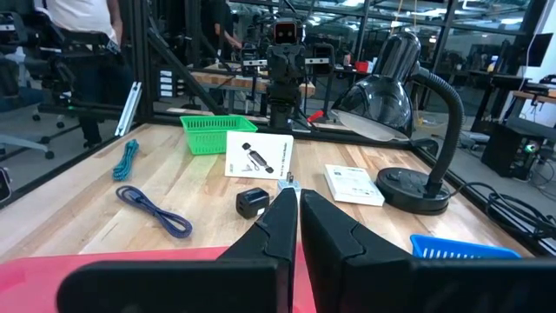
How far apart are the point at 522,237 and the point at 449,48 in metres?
4.87

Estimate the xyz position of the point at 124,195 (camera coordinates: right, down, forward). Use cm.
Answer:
(-22.5, 6.0, 41.9)

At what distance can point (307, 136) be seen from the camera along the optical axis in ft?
2.50

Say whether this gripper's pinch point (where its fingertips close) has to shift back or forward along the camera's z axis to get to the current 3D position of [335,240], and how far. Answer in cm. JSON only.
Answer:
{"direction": "back", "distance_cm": 4.2}

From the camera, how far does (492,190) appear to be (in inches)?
19.35

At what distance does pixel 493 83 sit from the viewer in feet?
11.37

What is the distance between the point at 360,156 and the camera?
2.258 feet

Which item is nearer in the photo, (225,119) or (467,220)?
(467,220)

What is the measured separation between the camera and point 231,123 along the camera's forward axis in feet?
2.28

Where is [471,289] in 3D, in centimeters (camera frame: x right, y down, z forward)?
(2.4, 1.7, 3.5)

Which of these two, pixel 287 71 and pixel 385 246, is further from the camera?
pixel 287 71

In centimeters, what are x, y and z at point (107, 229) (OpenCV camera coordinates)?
(-21.1, 9.4, 35.3)

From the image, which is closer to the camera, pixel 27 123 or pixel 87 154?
pixel 87 154

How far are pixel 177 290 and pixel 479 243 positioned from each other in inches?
19.56

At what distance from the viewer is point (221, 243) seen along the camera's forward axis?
35.3cm

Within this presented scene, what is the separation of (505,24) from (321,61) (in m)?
5.00

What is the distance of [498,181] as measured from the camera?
109.83 inches

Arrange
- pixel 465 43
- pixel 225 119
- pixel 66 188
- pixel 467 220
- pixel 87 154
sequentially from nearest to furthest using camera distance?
1. pixel 66 188
2. pixel 467 220
3. pixel 87 154
4. pixel 225 119
5. pixel 465 43

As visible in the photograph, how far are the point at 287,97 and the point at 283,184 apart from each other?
345mm

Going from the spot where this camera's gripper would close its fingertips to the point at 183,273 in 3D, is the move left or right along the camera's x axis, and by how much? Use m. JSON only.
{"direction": "left", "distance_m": 0.022}

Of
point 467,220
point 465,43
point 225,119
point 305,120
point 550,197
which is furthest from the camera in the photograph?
point 465,43

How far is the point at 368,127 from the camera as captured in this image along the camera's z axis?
420mm

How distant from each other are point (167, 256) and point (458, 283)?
13.25 inches

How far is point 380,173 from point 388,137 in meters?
0.14

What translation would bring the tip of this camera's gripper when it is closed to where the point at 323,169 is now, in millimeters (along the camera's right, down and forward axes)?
(88, 14, 483)

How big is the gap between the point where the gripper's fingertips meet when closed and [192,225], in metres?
0.29

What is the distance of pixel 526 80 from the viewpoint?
318.0 centimetres
